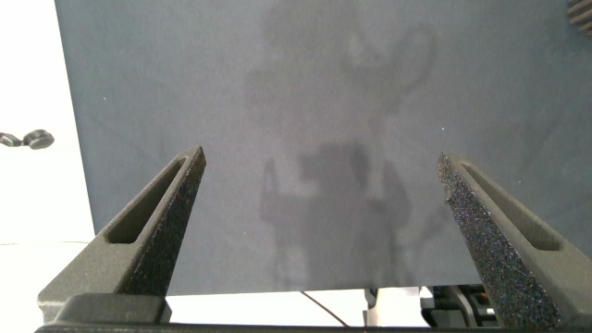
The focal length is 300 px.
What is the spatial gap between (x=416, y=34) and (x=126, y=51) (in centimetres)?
26.5

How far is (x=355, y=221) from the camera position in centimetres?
27.4

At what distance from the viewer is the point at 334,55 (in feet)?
0.861

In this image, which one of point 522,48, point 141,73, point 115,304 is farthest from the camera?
point 141,73

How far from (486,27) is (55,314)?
314 mm

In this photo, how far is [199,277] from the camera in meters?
0.299

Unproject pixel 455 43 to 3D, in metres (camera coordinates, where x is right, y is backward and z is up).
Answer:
(0.134, -0.250, 0.104)

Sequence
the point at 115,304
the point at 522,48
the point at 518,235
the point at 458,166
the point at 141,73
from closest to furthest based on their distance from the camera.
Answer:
the point at 115,304 < the point at 518,235 < the point at 458,166 < the point at 522,48 < the point at 141,73

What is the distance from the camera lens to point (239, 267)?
11.52 inches

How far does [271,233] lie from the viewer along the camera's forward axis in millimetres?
285

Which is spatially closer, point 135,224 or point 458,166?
point 135,224

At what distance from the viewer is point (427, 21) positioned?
0.823 feet

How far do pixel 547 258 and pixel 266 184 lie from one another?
0.225 meters

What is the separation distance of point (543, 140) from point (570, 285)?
23.7cm

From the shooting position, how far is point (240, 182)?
28.4 centimetres

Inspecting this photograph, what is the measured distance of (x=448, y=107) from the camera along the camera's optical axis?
10.06 inches

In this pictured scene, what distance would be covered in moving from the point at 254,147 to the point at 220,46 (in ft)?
0.318

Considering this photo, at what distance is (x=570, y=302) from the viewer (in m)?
0.066

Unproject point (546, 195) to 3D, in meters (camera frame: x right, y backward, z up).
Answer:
(0.213, -0.253, -0.025)

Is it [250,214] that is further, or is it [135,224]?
[250,214]

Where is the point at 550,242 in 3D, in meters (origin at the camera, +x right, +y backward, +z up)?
(0.071, -0.083, -0.021)

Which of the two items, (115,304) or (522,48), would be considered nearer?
(115,304)

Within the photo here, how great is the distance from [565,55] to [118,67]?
0.391m
